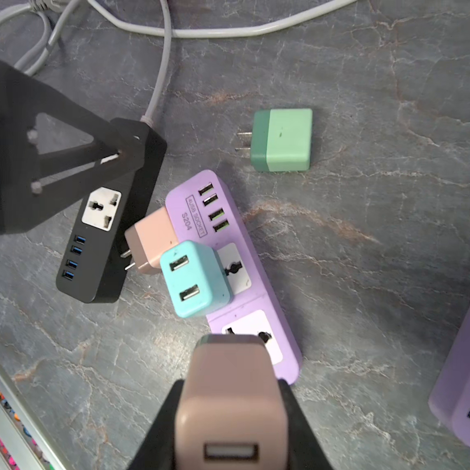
With the camera looking straight north, which compass direction, west or east, leads from the teal plug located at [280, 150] toward the purple power strip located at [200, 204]?
(A) west (B) east
Answer: (A) west
A point one quarter of the way from the teal plug toward the purple power strip lies on which side of the teal plug, left or right?
(A) right (B) left
Answer: (B) left
